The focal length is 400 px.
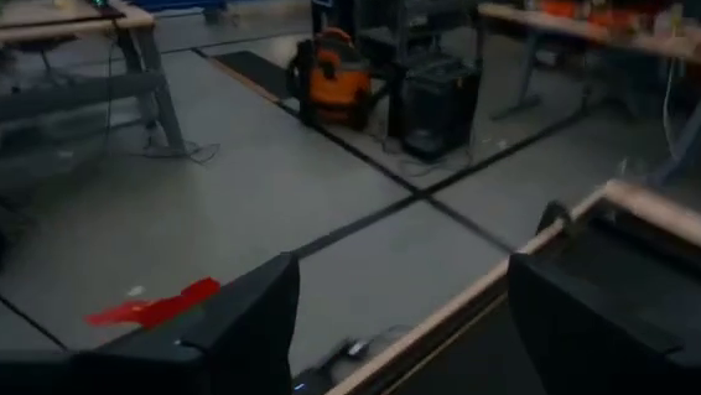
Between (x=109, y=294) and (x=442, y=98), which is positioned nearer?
(x=109, y=294)

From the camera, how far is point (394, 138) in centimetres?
297.0

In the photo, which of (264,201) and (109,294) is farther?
(264,201)

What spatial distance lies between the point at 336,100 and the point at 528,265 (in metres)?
3.015

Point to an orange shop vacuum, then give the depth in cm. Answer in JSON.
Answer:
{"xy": [335, 69], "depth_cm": 292.4}

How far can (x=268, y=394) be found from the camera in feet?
0.278

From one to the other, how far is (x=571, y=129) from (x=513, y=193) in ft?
3.863

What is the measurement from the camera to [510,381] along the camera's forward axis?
47.9 cm

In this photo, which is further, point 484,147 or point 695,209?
point 484,147

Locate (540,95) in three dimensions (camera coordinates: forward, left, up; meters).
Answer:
(3.597, -1.748, 0.933)

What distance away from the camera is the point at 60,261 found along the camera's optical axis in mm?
1922

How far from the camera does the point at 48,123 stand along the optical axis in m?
2.618

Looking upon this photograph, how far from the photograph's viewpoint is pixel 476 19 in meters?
3.973

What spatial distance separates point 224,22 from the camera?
17.184 ft

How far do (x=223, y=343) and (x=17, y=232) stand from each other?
261.9cm

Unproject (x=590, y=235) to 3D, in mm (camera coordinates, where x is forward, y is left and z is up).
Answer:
(703, -436, -70)

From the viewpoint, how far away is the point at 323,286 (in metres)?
1.794

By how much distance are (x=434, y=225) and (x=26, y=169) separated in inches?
98.01
